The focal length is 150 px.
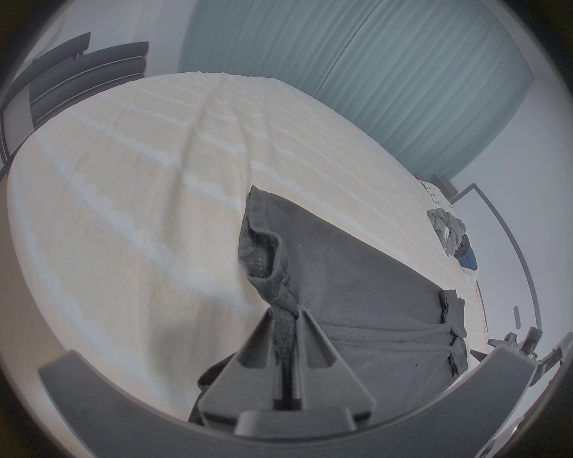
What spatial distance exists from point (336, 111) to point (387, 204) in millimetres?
1360

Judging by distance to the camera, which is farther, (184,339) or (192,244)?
(192,244)

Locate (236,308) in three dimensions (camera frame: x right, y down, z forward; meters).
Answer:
(-0.034, 0.055, 0.098)

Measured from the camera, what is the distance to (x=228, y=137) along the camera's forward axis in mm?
192

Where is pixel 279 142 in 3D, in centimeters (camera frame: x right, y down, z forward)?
(-1.1, -15.0, 24.6)

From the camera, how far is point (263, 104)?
34.1 centimetres

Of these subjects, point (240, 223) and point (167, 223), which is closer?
point (167, 223)

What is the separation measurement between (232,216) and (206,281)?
60mm

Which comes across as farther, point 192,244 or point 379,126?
point 379,126

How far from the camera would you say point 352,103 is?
1090 millimetres

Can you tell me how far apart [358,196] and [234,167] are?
221 mm

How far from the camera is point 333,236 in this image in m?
0.157

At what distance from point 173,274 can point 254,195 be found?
0.100m

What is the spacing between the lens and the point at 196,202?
0.125m

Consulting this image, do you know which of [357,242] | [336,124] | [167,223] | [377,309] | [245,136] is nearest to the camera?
[167,223]

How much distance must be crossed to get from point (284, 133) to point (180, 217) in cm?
25.9

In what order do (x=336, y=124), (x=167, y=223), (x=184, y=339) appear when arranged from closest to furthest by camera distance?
(x=184, y=339) < (x=167, y=223) < (x=336, y=124)

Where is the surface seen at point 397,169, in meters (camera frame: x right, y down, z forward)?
(0.640, -0.343, 0.738)

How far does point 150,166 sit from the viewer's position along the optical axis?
0.386 feet

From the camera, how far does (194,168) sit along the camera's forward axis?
141 millimetres

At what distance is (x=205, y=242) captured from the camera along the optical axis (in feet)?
0.367

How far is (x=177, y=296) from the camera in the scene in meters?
0.084

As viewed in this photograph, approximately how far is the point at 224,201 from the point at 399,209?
1.380 feet
